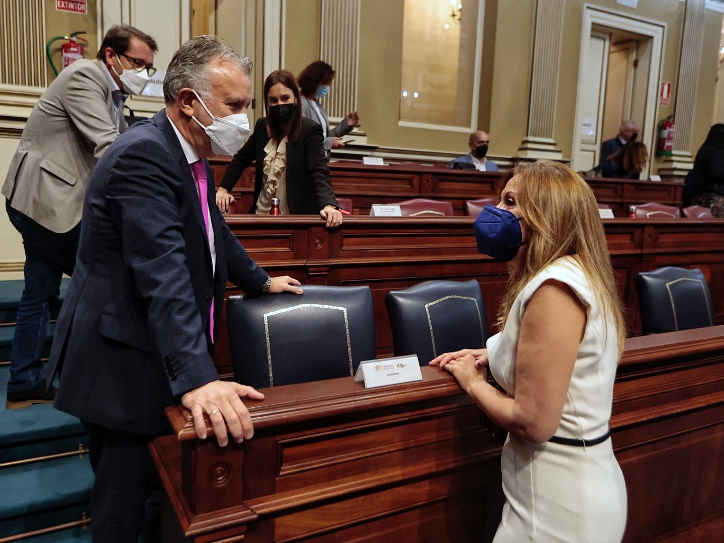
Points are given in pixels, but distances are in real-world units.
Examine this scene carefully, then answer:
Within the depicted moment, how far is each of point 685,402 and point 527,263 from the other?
2.48ft

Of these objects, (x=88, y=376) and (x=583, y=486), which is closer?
(x=583, y=486)

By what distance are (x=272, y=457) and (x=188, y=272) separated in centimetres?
40

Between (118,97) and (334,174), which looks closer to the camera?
(118,97)

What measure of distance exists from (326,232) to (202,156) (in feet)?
3.77

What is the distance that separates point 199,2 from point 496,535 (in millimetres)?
6948

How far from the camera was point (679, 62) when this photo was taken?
8051 mm

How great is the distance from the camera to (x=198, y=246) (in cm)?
123

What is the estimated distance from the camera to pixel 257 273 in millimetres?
1586

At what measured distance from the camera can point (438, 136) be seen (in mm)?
6867

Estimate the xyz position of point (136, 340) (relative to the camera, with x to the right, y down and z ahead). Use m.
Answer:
(-0.46, 0.14, 1.18)

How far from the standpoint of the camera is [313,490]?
1.04 metres

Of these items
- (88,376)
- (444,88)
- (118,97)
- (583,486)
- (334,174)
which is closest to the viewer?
(583,486)

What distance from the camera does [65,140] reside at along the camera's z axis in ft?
7.27

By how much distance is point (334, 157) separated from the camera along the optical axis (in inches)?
226

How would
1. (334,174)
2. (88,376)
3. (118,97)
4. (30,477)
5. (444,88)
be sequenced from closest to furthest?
(88,376), (30,477), (118,97), (334,174), (444,88)

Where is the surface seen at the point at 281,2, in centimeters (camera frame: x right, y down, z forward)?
(-77, -255, 543)

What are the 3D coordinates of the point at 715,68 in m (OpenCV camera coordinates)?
(5.20, -2.98, 8.38)

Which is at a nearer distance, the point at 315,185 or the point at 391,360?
the point at 391,360

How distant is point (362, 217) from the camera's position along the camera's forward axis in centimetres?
258

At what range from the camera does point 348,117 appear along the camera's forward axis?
4.61m

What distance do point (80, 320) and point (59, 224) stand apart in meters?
1.13

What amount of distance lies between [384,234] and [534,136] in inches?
203
